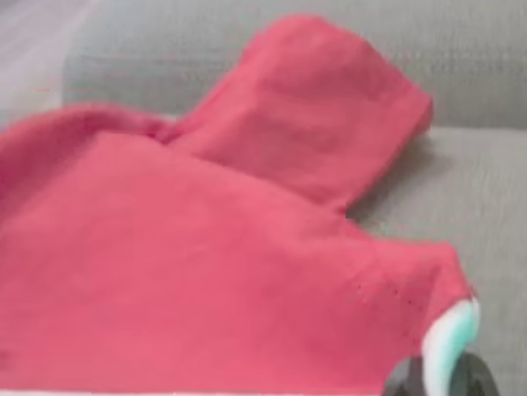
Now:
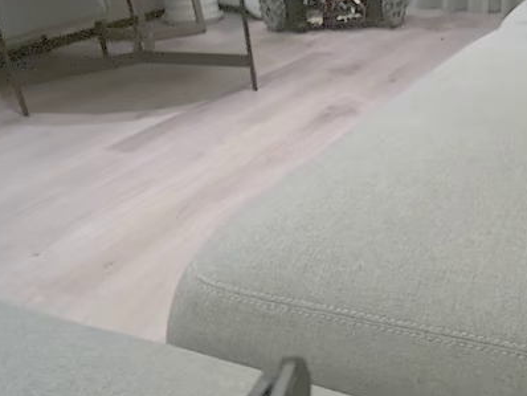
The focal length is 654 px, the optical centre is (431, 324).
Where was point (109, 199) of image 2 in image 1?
out of view
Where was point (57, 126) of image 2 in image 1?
out of view
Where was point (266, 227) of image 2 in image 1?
out of view
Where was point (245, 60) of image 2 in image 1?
out of view
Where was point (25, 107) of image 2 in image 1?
out of view
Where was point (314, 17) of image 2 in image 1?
out of view
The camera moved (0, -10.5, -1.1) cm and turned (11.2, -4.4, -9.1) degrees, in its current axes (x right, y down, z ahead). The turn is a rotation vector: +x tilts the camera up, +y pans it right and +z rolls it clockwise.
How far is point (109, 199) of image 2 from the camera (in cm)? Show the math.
In image 1: out of view, so can't triangulate
Depth ≈ 151.7 cm
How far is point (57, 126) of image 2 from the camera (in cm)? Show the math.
In image 1: out of view, so can't triangulate
Depth ≈ 194.3 cm
